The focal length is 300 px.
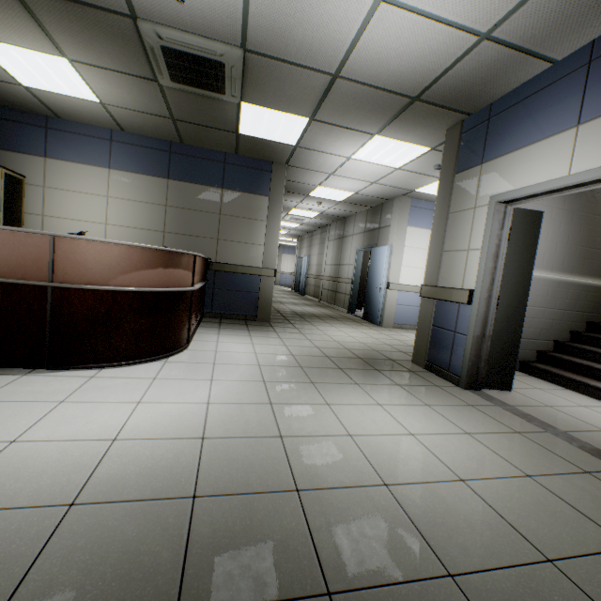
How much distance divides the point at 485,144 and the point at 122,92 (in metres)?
4.76

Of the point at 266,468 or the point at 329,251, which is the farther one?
the point at 329,251

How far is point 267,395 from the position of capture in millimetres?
2646

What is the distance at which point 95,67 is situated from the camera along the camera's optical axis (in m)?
3.64

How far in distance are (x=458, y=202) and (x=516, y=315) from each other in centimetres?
154

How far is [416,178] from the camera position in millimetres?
6129

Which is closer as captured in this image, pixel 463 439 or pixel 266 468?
pixel 266 468

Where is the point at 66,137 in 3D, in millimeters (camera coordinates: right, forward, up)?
(-4124, 5289, 2868)

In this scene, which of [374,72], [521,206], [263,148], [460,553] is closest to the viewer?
[460,553]

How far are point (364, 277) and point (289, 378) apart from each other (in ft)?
26.3

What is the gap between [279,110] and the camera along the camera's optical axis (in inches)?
163

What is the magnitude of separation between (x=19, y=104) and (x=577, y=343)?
9.66 meters

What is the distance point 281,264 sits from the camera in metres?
24.5

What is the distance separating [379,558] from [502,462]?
4.31 feet

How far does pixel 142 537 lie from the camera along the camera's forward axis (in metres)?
1.18

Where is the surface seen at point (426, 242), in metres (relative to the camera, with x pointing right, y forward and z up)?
(3.24, 7.71, 1.48)

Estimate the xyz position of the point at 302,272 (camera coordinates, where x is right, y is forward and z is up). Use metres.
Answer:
(0.12, 15.79, 1.46)

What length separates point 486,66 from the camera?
9.53ft

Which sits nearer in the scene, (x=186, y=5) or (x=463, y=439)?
(x=463, y=439)

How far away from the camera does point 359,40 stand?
2.78 meters

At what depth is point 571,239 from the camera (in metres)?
4.58

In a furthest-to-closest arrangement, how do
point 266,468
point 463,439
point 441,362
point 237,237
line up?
point 237,237, point 441,362, point 463,439, point 266,468

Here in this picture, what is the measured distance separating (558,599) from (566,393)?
3514 mm
